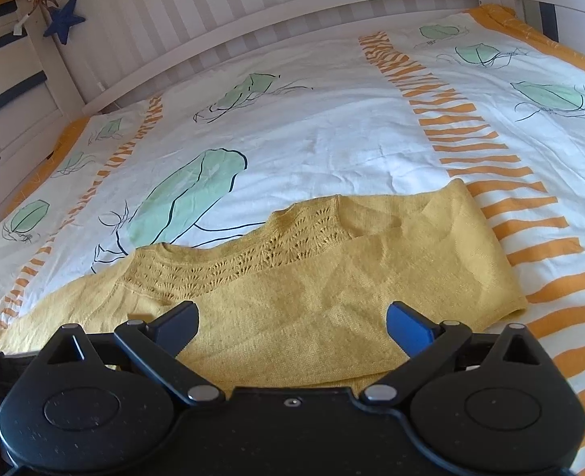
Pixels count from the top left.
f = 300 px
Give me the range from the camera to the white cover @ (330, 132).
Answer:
About 0.423 metres
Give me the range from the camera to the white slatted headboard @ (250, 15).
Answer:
About 0.859 metres
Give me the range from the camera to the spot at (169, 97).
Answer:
About 1.003 metres
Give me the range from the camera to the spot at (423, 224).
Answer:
About 0.238 metres
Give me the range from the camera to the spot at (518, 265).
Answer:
About 0.174 metres
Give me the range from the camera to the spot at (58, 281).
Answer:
About 0.426 metres
